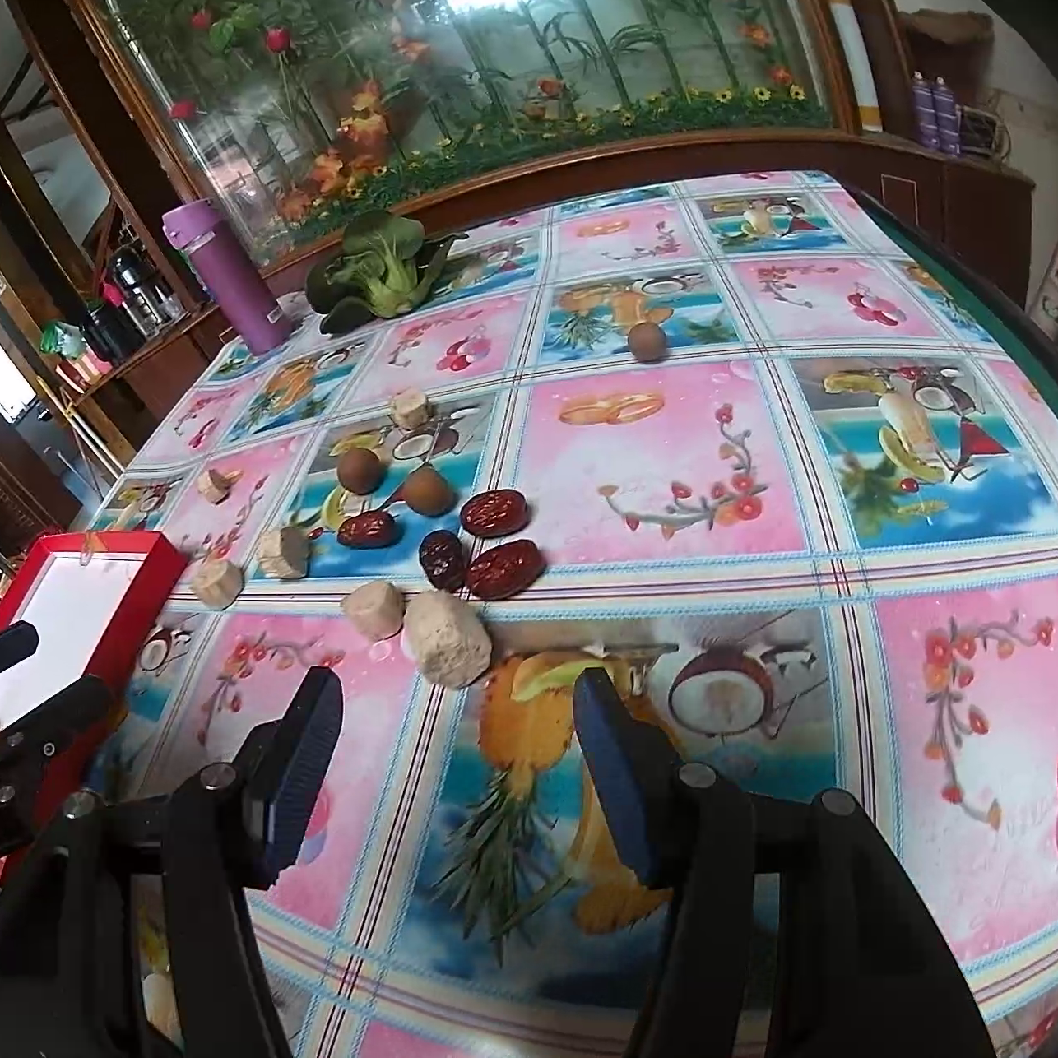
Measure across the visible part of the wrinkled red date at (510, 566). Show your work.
Real size: about 2.9 cm
Edges: (470, 587), (540, 552)
Size in pixels = sqrt((540 - 470)^2 + (587 - 552)^2) = 78 px
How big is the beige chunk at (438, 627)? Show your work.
Real size: about 3.5 cm
Edges: (418, 594), (472, 681)
Size in pixels = sqrt((472 - 418)^2 + (681 - 594)^2) = 102 px
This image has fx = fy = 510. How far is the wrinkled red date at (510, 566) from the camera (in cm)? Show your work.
Distance = focal length * real size / size in pixels = 510 * 2.9 / 78 = 19.0 cm
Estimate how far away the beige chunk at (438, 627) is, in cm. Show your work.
Distance = focal length * real size / size in pixels = 510 * 3.5 / 102 = 17.5 cm
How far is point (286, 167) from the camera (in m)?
1.078
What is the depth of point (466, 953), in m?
0.110
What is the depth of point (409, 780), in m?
0.156
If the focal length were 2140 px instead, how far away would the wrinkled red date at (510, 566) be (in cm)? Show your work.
Distance = focal length * real size / size in pixels = 2140 * 2.9 / 78 = 79.6 cm
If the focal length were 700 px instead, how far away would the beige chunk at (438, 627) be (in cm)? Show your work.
Distance = focal length * real size / size in pixels = 700 * 3.5 / 102 = 24.0 cm
